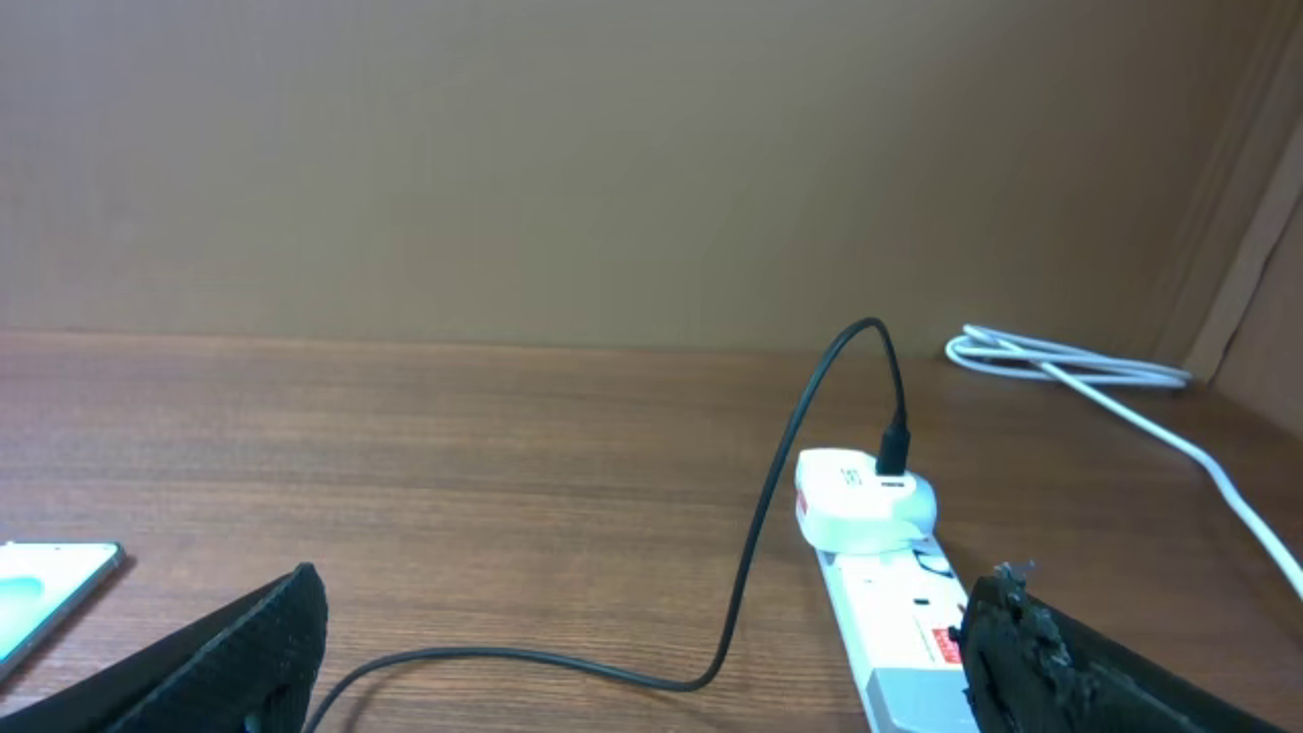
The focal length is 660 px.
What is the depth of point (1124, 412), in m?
0.55
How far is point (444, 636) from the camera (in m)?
0.32
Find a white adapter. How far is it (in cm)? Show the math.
Pixel: (866, 512)
Endpoints: (833, 609), (951, 571)
Size in the image = √((951 − 833)² + (609 − 571)²) = 124 px
Real size ≈ 6.6 cm
Depth = focal length × real size / size in the image = 660 × 6.6 / 124 = 35.1 cm
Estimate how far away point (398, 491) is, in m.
0.42
